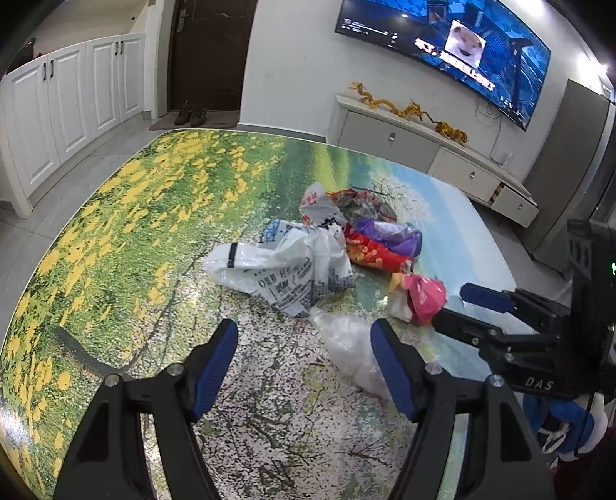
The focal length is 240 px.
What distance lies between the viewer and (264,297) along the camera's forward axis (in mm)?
146

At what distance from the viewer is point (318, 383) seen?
0.129 metres

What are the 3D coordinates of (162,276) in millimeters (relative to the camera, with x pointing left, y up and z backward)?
(107, -13, -155)

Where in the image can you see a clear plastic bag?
(346,342)

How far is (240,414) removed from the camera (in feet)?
0.354

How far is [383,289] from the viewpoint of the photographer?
0.611ft

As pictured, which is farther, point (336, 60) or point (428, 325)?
point (336, 60)

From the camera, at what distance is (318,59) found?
3.338 ft

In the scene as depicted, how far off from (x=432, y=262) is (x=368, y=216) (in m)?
0.085

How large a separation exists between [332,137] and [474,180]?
982mm

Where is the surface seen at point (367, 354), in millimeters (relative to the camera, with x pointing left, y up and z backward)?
(-35, -53, -120)

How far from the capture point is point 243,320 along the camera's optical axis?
0.484ft

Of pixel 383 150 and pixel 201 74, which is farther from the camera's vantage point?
pixel 201 74

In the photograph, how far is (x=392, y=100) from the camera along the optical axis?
115.7 cm

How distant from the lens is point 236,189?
0.239 meters

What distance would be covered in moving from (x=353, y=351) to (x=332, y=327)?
18mm

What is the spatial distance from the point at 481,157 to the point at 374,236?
5.519ft
